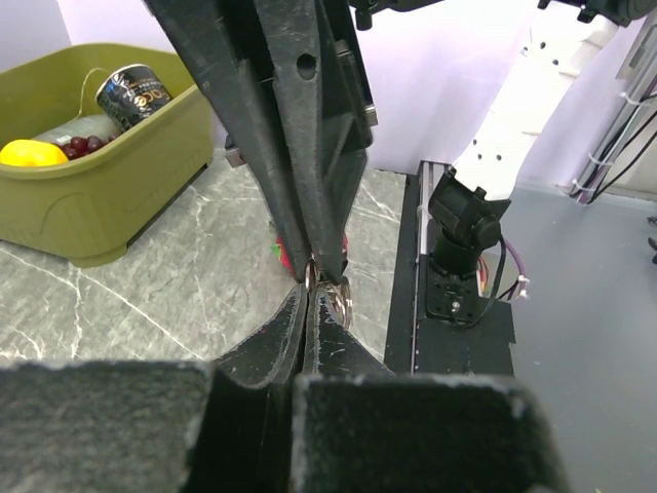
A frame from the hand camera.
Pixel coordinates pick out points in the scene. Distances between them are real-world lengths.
Can you measure pixel column 593, row 123 to pixel column 83, row 314?
Answer:
83.5 cm
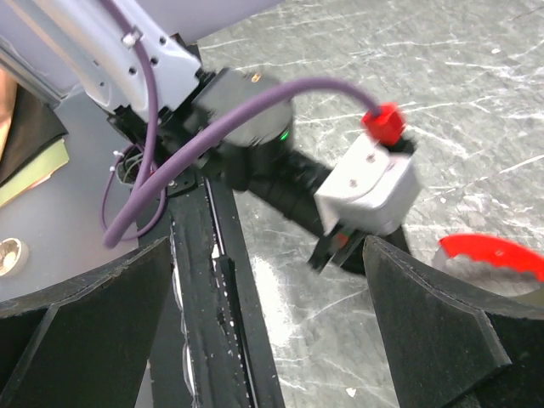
Can you measure pixel column 311, row 323 to pixel column 403, row 165?
Answer:
26.0 cm
